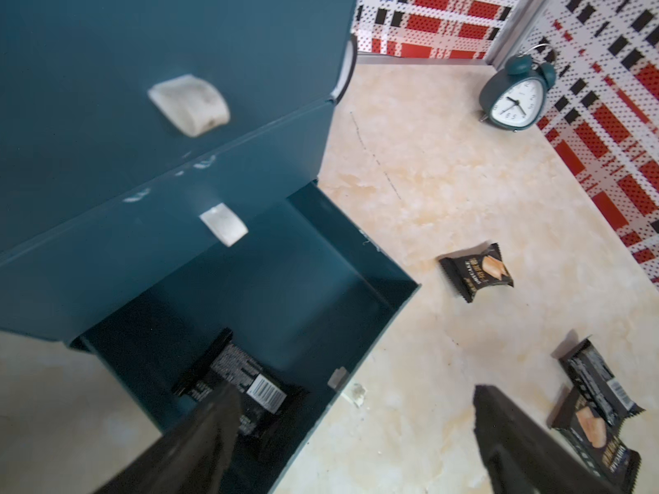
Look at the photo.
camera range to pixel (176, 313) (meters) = 0.24
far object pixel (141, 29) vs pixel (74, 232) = pixel (74, 232)
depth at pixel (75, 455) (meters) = 0.20
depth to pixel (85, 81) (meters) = 0.08
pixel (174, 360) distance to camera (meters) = 0.23
